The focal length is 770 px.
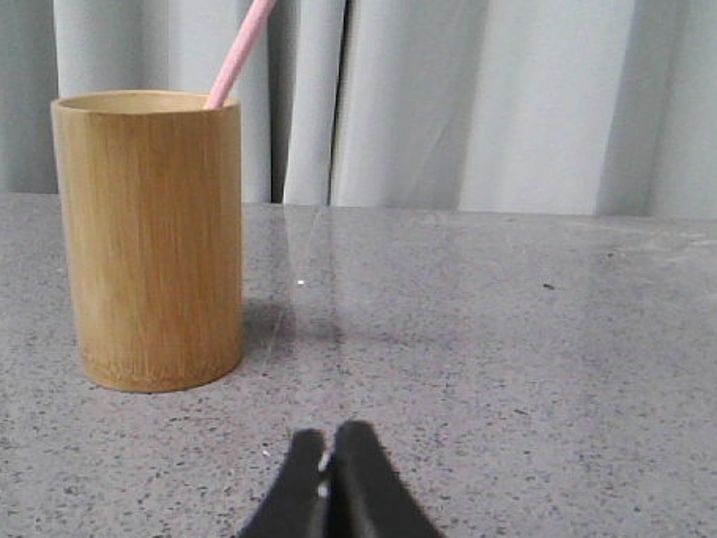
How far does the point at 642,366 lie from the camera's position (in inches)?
15.81

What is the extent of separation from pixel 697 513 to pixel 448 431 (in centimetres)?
9.7

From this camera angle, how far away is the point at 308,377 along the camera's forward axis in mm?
375

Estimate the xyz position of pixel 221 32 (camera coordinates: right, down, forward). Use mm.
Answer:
(-116, -199, 654)

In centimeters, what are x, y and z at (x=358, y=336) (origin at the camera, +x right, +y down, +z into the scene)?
(0.0, 3.7, 42.3)

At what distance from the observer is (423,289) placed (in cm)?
50.0

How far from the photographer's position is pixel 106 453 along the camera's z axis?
0.306 m

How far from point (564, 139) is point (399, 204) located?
15.4cm

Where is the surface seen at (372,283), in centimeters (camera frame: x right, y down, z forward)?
(0.9, 0.9, 50.7)

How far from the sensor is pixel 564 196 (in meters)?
0.695

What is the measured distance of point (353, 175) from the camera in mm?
689

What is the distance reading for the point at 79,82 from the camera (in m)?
0.667

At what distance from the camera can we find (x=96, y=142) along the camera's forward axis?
0.314 m

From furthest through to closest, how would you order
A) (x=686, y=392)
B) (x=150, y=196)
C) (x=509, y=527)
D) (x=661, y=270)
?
(x=661, y=270) → (x=686, y=392) → (x=150, y=196) → (x=509, y=527)

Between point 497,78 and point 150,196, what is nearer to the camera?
point 150,196

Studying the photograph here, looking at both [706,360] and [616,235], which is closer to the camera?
[706,360]

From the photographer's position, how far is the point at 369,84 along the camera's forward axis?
0.664m

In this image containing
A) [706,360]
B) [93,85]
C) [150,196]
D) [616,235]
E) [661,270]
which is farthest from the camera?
[93,85]

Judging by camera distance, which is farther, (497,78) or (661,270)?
(497,78)

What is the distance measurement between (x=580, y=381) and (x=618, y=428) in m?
0.045

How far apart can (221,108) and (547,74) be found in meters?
0.416

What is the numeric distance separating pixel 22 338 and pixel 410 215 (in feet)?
1.163

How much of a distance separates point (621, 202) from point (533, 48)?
0.515 ft
